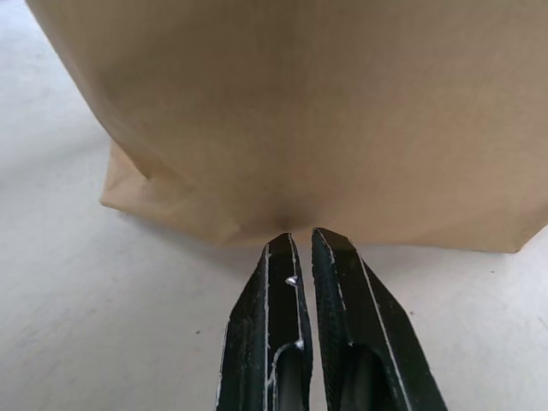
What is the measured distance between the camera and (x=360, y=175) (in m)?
0.09

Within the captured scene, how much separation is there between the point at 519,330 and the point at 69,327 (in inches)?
6.42

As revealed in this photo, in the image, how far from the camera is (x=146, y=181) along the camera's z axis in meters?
0.13

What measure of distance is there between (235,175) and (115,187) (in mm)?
84

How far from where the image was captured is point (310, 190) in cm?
8.8

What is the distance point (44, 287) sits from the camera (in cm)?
12.5

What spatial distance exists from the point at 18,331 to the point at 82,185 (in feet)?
0.21

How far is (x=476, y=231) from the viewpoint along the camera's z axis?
120 mm

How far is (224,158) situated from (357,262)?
0.127 feet

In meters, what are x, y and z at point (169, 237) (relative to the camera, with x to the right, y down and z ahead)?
(-0.041, 0.013, 0.138)

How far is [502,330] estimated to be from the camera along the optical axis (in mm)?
122

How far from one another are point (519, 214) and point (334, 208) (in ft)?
0.22

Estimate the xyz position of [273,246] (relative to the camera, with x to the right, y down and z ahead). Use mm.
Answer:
(1, 9, 77)

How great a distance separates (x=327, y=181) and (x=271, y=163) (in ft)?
0.05

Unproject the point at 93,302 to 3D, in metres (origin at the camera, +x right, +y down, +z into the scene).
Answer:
(-0.065, 0.035, 0.123)

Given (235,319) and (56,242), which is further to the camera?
(56,242)

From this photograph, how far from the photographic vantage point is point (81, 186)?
0.15 metres

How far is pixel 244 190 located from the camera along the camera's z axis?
90mm

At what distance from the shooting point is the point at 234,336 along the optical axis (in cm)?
6.3

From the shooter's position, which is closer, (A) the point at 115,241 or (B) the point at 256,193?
(B) the point at 256,193

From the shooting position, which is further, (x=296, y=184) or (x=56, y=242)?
(x=56, y=242)
